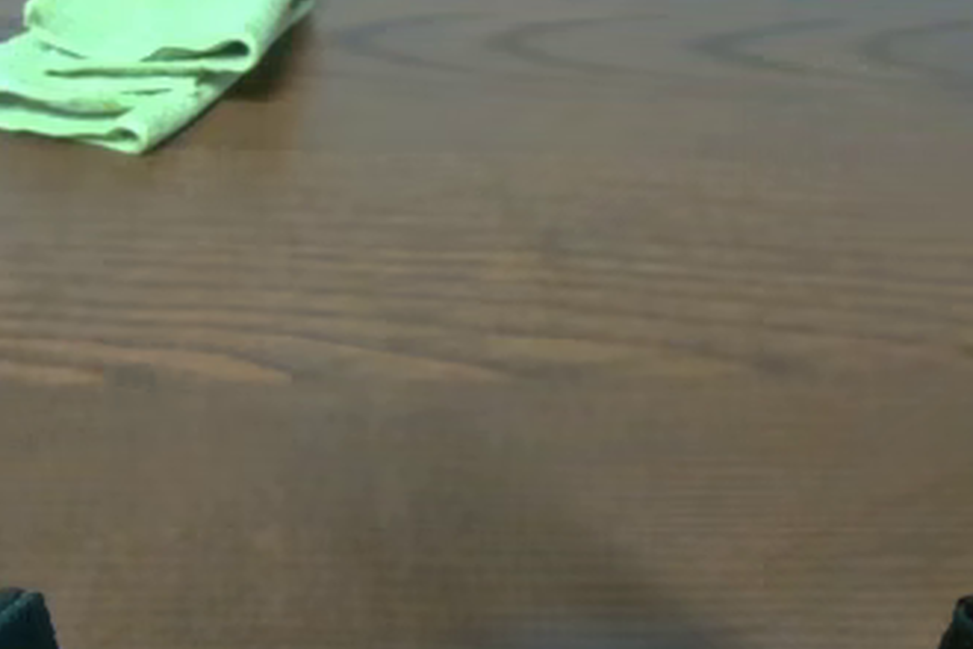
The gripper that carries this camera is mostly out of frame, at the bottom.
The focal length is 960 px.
fingertip-to-cloth seen at 163,19 lateral offset (inches; count right as positive) ... -6.1
forward distance from fingertips along the gripper's pointing direction to the cloth seen at 163,19 (inches) ... 15.6
